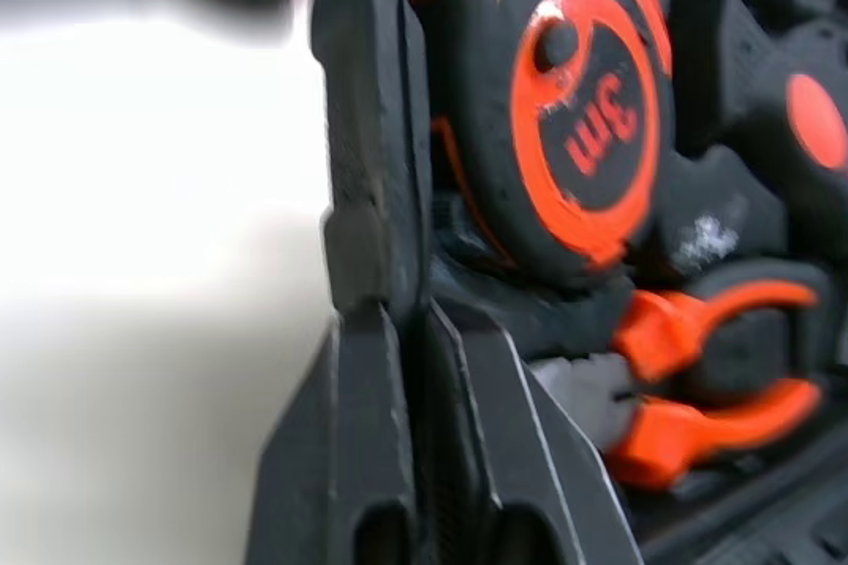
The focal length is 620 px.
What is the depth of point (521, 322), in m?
0.107
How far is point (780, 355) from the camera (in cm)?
14.4
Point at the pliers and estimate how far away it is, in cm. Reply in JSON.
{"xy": [651, 436], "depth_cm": 12.5}
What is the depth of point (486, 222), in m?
0.097
